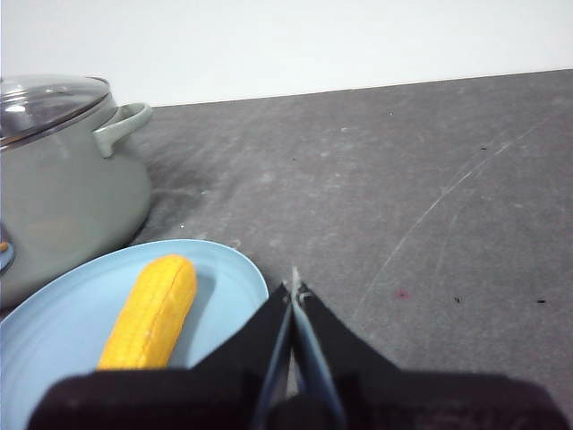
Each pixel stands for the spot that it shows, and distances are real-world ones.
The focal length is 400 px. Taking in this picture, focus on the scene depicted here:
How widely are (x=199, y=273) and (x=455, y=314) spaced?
0.654ft

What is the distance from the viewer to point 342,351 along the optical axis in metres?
0.086

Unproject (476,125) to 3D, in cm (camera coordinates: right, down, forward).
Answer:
(23.1, -11.1, 51.2)

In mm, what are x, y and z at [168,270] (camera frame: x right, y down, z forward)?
(-91, 41, 294)

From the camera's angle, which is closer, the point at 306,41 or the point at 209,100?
the point at 306,41

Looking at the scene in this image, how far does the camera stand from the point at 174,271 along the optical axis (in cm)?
29.4

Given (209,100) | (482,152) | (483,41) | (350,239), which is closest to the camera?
(350,239)

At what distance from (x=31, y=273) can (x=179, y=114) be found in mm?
511

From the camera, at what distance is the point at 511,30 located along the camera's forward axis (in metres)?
0.622

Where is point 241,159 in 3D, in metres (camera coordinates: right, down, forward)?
(-0.071, -0.074, 0.545)

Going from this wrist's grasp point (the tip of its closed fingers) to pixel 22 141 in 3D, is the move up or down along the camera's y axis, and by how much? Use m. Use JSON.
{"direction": "up", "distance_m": 0.078}

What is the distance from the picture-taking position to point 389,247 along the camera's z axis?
1.112 feet

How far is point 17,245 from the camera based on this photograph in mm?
302

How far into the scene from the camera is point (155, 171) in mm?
553

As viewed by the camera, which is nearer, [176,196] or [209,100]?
[176,196]

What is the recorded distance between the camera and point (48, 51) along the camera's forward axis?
80.3 centimetres

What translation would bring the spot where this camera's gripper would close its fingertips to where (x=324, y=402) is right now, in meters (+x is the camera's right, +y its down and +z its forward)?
(0.006, 0.011, -0.056)

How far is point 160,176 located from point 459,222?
374 mm

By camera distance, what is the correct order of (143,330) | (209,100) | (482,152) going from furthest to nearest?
1. (209,100)
2. (482,152)
3. (143,330)

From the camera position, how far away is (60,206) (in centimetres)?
31.7

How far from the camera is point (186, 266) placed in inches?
12.01

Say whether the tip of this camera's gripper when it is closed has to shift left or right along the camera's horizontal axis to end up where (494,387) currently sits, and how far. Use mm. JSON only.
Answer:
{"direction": "right", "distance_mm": 28}

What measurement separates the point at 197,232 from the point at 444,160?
0.279m

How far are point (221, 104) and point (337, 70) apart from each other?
230 mm

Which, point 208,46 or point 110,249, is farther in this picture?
point 208,46

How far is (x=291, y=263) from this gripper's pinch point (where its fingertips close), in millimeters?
208

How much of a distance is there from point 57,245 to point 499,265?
340 mm
